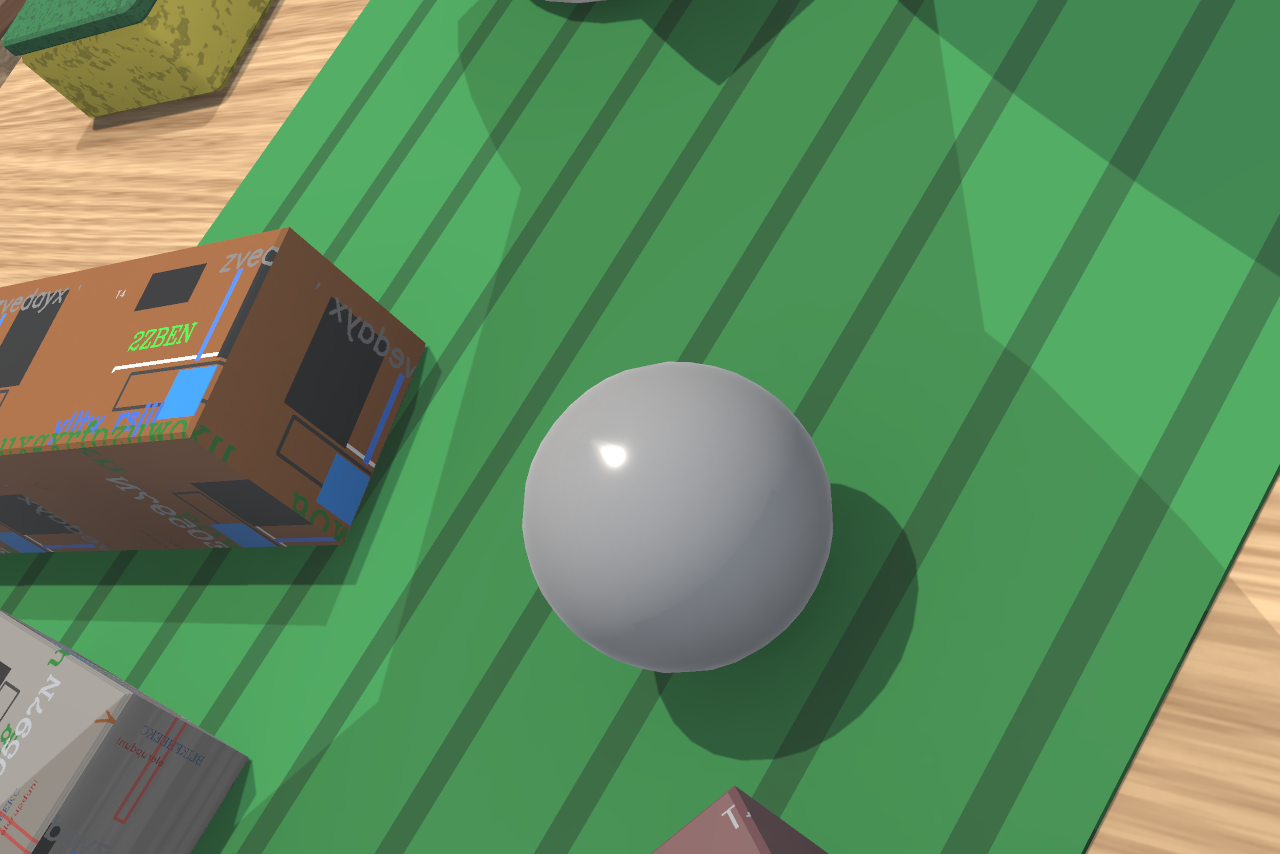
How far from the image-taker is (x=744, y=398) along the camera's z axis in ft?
0.736

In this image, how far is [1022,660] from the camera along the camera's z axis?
0.217 metres

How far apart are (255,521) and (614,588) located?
12.0cm

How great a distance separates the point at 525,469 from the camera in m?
0.295

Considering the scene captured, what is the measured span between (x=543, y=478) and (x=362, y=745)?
80mm

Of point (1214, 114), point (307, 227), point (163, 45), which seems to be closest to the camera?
point (1214, 114)

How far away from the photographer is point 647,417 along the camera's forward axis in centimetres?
21.9

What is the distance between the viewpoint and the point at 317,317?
31.1 centimetres

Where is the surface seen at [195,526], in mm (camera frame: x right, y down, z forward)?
(-86, 19, 329)

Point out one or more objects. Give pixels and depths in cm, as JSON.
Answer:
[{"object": "ball", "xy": [677, 517], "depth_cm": 21.4}]

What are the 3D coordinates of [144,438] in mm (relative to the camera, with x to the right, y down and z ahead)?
(-86, 2, 296)

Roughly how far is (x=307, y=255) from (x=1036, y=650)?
6.20 inches

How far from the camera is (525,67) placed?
368 mm

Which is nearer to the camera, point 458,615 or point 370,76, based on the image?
point 458,615

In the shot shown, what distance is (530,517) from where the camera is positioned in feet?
0.746

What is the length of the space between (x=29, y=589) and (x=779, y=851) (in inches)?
9.59

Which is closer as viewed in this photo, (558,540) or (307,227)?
(558,540)

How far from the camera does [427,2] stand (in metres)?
0.412
